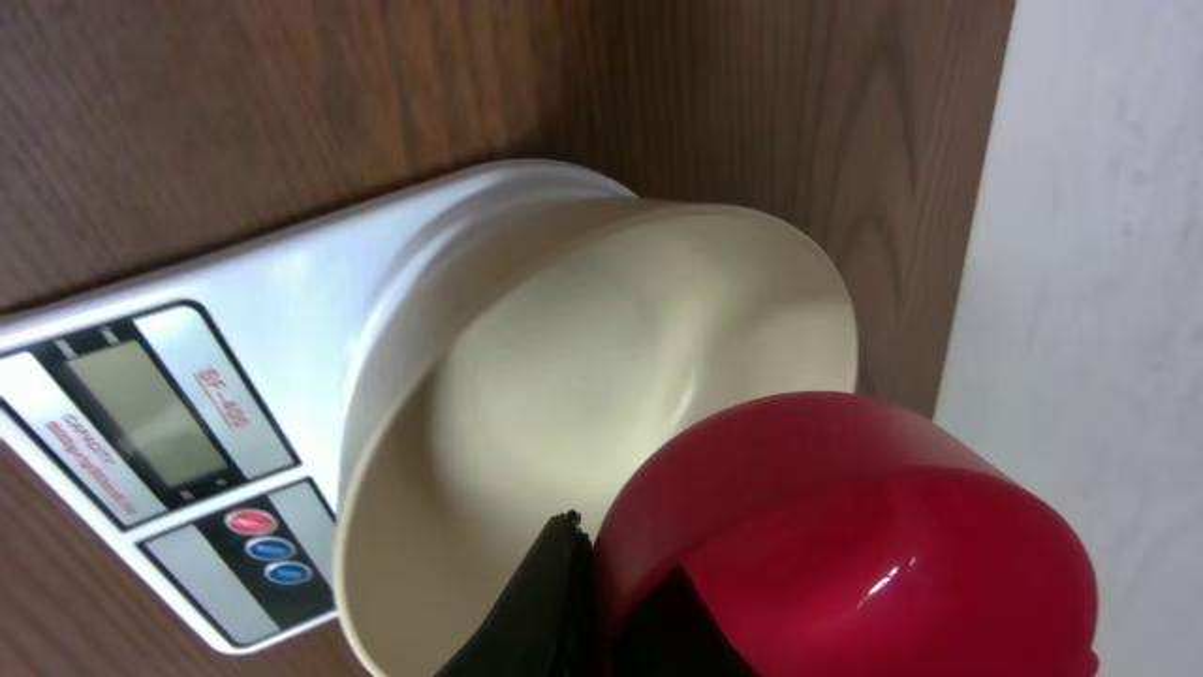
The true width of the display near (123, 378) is 19 mm.
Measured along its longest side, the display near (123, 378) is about 49 mm.
